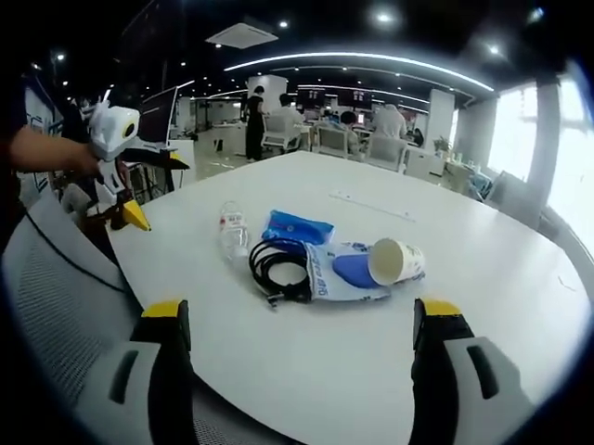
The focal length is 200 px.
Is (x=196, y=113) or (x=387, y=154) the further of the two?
(x=196, y=113)

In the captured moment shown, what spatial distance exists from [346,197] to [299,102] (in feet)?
11.532

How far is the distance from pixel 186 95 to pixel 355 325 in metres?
6.809

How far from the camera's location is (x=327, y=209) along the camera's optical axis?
53.4cm

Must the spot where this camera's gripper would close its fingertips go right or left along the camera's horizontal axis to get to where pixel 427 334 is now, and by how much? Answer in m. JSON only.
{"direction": "right", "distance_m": 0.046}

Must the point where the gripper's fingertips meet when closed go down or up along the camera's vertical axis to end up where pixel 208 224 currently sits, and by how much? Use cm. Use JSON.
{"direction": "up", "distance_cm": 4.1}

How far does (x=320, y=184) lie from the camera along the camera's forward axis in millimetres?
703

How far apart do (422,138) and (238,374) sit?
19.797ft

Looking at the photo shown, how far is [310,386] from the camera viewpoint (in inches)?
6.10

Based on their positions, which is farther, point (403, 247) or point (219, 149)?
point (219, 149)

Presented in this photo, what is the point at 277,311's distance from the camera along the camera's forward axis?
0.813 feet

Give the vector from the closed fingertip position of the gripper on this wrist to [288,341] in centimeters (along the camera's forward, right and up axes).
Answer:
(8.0, -2.6, -9.7)

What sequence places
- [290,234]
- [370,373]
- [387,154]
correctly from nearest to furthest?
[370,373]
[290,234]
[387,154]

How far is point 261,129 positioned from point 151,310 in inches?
145.98

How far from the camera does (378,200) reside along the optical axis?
614 mm

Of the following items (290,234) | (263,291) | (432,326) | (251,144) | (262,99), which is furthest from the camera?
(251,144)

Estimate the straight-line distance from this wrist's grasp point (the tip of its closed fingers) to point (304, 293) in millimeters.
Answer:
153

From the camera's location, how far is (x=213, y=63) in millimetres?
3729

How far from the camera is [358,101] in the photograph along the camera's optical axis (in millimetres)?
2713

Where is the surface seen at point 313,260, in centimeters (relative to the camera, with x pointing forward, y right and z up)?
(28.6, 1.9, -6.3)

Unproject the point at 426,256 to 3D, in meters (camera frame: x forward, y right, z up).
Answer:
(0.366, 0.281, -0.085)

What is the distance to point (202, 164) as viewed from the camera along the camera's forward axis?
3692 millimetres

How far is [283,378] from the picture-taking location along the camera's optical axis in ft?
0.532

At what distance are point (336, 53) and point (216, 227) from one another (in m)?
4.462

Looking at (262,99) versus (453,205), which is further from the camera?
(262,99)

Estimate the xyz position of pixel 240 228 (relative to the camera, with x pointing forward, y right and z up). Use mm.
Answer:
(335, -105, -18)

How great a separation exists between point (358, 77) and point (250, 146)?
384.6 cm
